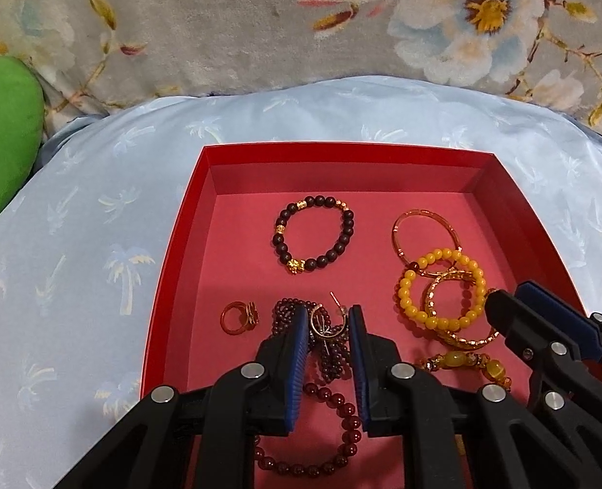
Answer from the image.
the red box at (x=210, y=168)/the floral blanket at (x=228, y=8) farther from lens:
the floral blanket
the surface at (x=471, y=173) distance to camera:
22.6 cm
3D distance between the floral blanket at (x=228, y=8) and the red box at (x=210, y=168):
21.1 cm
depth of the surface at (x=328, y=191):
24.0 cm
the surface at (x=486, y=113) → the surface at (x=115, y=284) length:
41.3 cm
